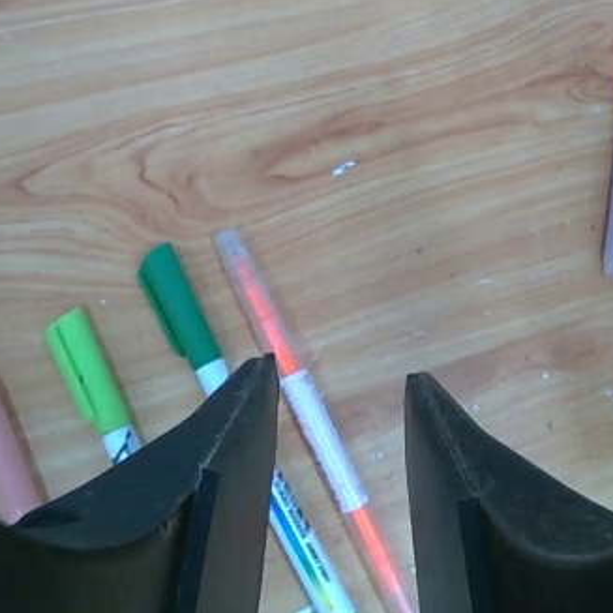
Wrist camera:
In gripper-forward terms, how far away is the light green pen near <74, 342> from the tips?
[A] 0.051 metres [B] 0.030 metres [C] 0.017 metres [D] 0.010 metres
A
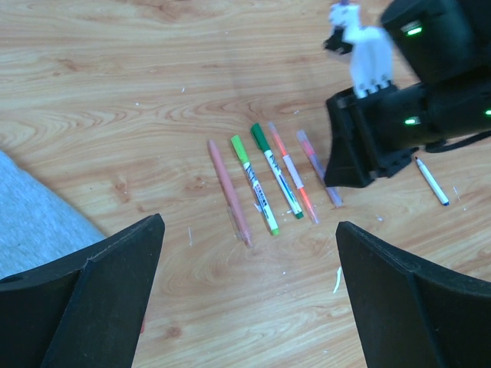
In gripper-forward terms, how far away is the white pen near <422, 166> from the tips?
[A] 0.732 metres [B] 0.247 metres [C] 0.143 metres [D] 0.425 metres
B
